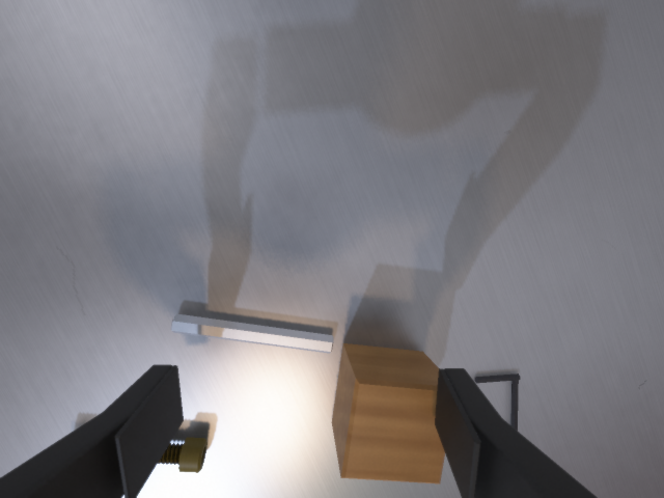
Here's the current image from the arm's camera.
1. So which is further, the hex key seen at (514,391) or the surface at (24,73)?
the hex key seen at (514,391)
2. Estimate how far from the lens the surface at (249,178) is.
14.4cm
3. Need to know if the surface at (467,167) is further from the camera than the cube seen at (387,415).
yep
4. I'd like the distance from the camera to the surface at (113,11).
13.4cm
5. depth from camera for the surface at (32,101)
13.4cm
